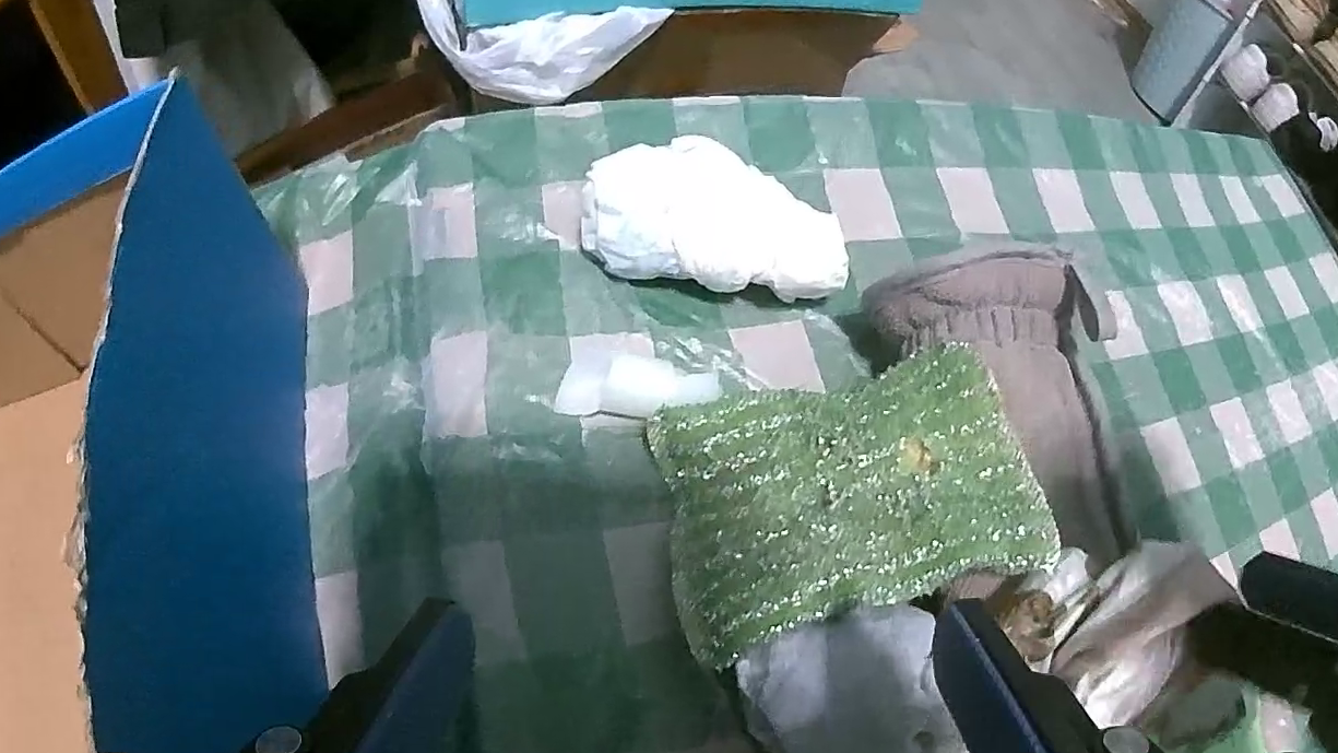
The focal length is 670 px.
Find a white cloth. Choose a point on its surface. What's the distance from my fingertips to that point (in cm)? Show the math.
Where the fingertips would meet: pixel (698, 595), depth: about 13.1 cm
White cloth: pixel (706, 222), depth: about 21.7 cm
Ahead = object depth - fingertip depth = 21.7 - 13.1 = 8.6 cm
Right of the fingertips: about 0.2 cm
Down from the fingertips: about -10.1 cm
Straight-line distance = sqrt(ahead^2 + right^2 + down^2) = sqrt(8.6^2 + 0.2^2 + (-10.1)^2) = 13.3 cm
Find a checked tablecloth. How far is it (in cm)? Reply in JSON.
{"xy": [1197, 298], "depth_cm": 29.0}
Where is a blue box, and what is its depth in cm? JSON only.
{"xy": [203, 397], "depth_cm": 13.1}
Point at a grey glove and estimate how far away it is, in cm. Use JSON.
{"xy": [1022, 331], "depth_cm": 20.2}
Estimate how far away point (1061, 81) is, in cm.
99.9
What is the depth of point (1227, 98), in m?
0.81
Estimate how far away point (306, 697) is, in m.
0.15
